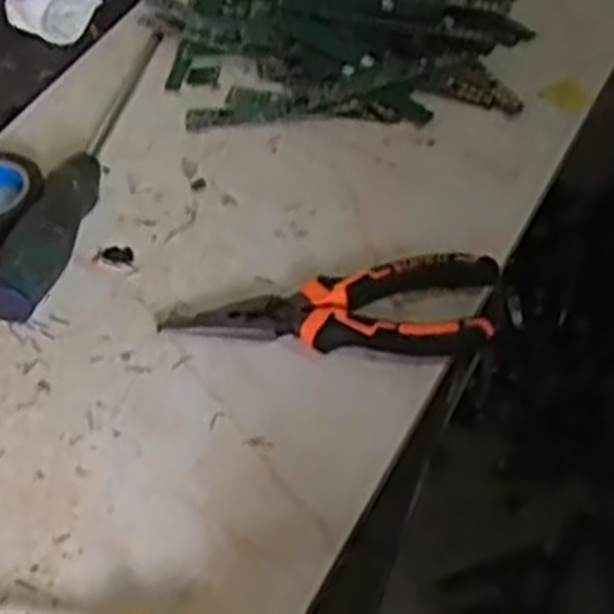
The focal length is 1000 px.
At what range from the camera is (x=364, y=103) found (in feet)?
1.855

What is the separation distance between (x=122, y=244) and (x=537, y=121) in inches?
9.52

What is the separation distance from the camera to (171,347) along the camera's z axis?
1.570 feet

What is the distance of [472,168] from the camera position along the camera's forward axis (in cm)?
53.4

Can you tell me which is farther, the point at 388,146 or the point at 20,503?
the point at 388,146

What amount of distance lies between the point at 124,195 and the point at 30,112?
9.4 centimetres

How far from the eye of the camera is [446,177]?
533mm

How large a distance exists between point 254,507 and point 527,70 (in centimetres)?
31.8

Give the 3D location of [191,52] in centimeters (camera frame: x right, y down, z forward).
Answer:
(-7.0, -15.4, 60.8)

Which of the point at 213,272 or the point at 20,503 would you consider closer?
the point at 20,503

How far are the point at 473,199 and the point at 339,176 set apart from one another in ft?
0.239

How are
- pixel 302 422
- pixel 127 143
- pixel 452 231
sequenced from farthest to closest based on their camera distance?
pixel 127 143 → pixel 452 231 → pixel 302 422

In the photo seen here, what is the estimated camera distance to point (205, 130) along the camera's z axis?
57.2cm

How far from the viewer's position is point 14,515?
0.429m

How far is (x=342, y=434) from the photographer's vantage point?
445 mm

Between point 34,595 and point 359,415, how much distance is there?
6.07 inches

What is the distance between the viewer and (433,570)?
85.3 cm

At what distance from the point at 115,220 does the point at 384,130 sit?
0.157 m

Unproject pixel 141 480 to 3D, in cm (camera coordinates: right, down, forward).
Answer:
(-7.1, 7.5, 43.5)

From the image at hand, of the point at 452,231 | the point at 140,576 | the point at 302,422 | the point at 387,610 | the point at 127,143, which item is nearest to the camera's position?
the point at 140,576

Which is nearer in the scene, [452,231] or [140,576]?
[140,576]

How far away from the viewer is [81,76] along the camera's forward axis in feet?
1.981

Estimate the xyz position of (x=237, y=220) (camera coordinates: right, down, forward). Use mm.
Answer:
(-37, -46, 530)
